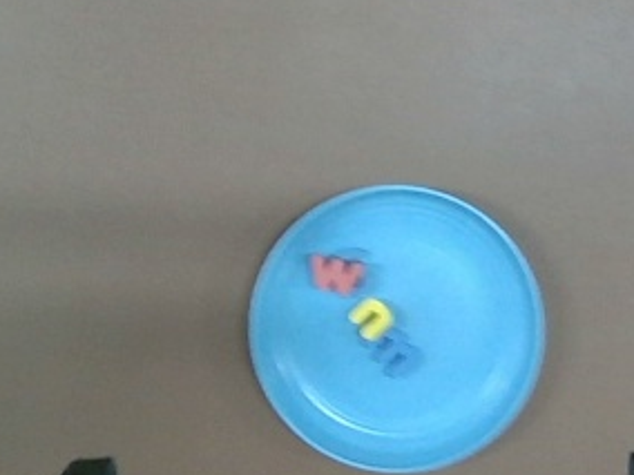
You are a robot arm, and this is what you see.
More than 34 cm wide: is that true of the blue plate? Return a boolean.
False
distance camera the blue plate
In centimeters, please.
60.0 cm.
